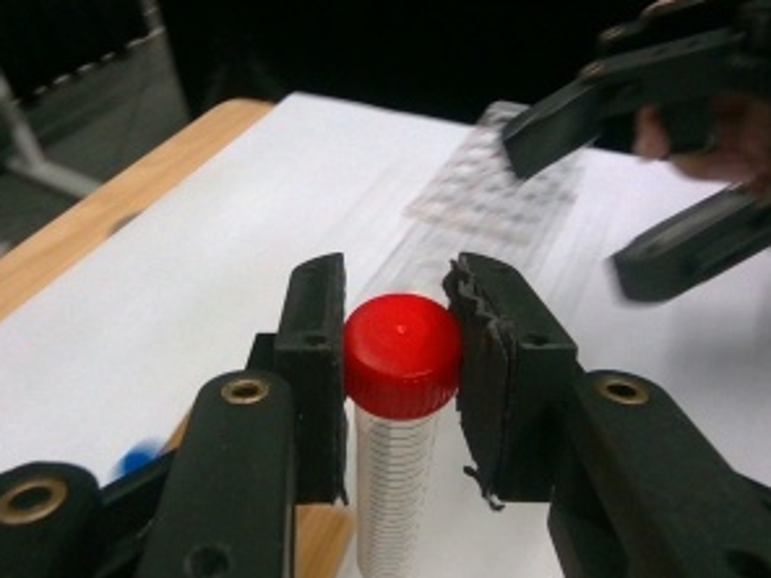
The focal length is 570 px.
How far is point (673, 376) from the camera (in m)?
0.34
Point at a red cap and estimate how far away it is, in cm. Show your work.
Location: (402, 334)
Edges: (402, 295), (402, 417)
Apparent size = 417 - 295 = 122 px
Physical size ≈ 2.1 cm
Depth = focal length · physical size / apparent size = 570 · 2.1 / 122 = 9.8 cm
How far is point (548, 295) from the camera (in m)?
0.39
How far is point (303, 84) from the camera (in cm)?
148.0
